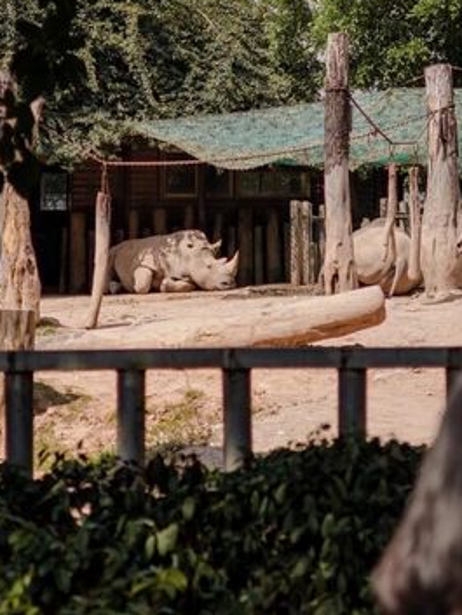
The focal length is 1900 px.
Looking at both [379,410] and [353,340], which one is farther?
[353,340]

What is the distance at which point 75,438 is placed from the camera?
17731 mm

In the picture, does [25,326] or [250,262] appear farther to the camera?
[250,262]

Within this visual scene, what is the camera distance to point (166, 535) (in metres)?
6.51

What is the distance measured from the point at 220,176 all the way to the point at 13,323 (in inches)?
773

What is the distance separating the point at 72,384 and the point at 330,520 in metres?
12.2

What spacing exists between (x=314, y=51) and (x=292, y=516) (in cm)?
3732

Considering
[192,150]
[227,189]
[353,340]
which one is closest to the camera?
[353,340]

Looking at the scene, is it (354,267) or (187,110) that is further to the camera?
(187,110)

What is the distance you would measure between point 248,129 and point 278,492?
25113 millimetres

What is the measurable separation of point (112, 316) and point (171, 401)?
9.69m

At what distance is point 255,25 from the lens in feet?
119

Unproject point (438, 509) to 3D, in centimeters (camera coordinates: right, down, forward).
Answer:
(35, 34, 324)

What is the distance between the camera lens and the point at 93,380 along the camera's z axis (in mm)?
19070

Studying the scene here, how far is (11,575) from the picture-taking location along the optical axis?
6048 millimetres

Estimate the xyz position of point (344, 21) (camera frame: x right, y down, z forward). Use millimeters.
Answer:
(2421, -6112, 40619)

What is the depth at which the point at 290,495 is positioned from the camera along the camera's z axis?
24.0 feet

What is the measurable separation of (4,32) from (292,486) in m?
25.1

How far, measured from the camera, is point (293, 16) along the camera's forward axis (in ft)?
142

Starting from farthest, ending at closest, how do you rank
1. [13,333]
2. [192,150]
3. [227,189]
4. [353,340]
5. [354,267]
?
[227,189], [192,150], [354,267], [353,340], [13,333]

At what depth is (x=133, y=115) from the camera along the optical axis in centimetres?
3362

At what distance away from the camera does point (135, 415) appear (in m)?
9.18

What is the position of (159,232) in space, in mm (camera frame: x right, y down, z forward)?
(-1350, -1416, 35830)
